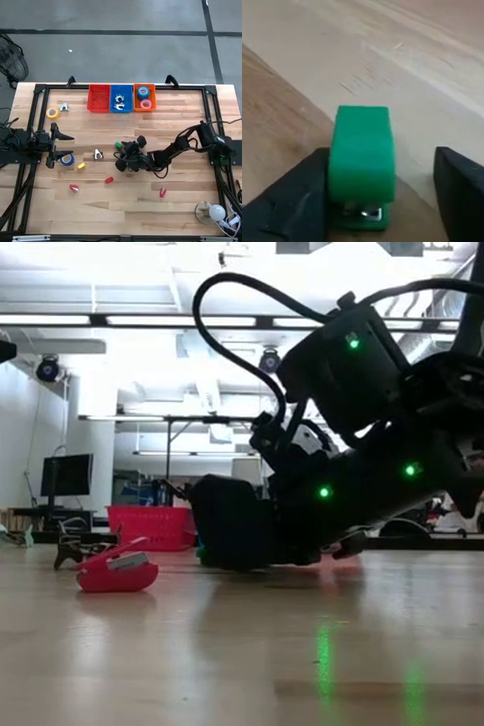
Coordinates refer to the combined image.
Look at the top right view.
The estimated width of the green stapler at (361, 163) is 17 mm.
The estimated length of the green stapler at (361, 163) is 36 mm.
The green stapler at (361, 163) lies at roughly 87 mm from the camera.
